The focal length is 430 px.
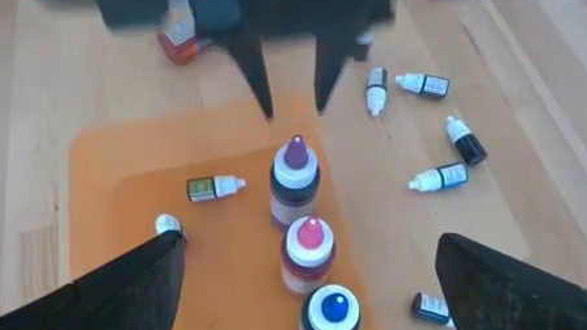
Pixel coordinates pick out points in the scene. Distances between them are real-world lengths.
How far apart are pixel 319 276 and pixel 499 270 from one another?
195mm

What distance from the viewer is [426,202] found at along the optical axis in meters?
0.367

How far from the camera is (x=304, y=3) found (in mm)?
171

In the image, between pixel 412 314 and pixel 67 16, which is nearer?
pixel 412 314

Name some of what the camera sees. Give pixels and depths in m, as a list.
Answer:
- mat (244, 254): 0.341 m

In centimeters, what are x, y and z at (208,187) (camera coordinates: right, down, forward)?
(-7.0, 1.9, 35.0)

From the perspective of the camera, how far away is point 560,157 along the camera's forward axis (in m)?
0.391

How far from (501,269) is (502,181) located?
326 millimetres

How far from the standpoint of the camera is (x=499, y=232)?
1.167 ft

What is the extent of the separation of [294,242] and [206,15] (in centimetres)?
13.3

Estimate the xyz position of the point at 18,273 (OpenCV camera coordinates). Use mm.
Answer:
(-223, 88, 329)

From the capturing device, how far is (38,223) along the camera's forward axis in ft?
1.146

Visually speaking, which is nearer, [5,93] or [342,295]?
[342,295]

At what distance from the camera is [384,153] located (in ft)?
1.277

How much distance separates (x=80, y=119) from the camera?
401mm

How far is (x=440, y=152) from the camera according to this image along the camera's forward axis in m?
0.391

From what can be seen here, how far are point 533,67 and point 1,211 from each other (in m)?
0.520

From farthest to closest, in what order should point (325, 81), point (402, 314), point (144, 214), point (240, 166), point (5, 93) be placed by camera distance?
point (5, 93) > point (240, 166) > point (144, 214) > point (402, 314) > point (325, 81)
